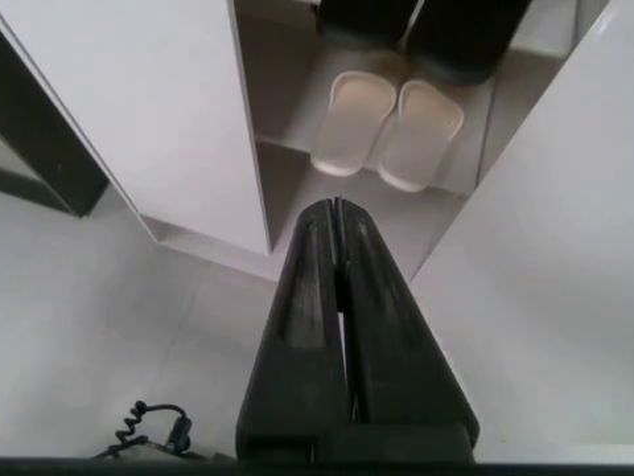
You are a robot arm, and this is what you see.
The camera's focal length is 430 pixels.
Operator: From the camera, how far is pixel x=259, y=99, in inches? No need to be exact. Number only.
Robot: 25
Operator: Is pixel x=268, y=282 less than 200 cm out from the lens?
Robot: Yes.
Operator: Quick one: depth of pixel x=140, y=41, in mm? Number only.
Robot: 448
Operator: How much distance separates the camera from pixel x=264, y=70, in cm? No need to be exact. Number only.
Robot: 65
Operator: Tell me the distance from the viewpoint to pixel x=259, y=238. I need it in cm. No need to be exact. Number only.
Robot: 77
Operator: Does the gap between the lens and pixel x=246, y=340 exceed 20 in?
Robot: Yes.
